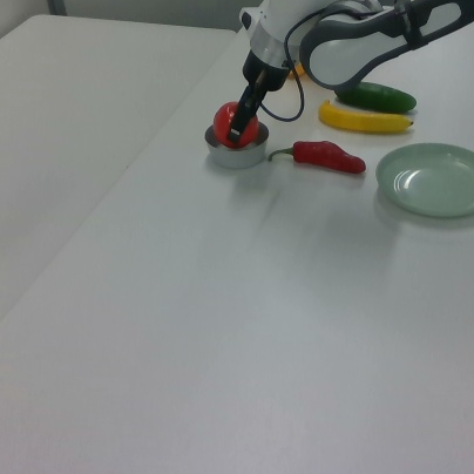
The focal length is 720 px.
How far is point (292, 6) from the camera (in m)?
1.045
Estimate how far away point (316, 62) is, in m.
0.993
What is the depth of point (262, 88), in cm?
116.2
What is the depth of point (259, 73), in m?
1.145
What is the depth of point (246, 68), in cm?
116.1
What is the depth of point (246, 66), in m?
1.160
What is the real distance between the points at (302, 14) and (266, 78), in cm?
13.2
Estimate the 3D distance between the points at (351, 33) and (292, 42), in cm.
14.3
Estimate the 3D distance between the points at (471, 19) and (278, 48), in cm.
29.2
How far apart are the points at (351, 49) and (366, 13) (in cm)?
8.9
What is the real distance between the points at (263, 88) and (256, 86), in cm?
1.2
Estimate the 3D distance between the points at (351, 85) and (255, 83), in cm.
19.7
